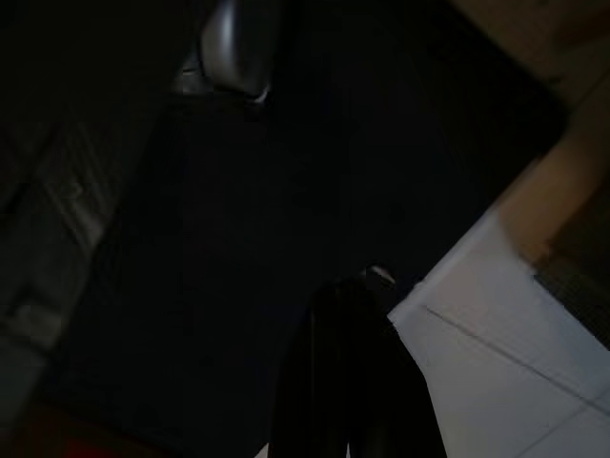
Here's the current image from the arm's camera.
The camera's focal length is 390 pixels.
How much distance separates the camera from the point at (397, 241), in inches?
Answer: 23 in, roughly.
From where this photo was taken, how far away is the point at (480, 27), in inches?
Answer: 19 in from the camera.
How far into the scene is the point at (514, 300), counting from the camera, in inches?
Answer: The depth is 22 in.
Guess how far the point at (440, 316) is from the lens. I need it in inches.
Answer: It's roughly 22 in from the lens.
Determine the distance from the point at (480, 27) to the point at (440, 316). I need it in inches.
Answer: I get 15 in.
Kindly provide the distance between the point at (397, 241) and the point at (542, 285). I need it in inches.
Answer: It comes to 8 in.
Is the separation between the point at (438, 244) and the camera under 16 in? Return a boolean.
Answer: False
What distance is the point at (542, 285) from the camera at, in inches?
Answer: Estimated at 21 in.
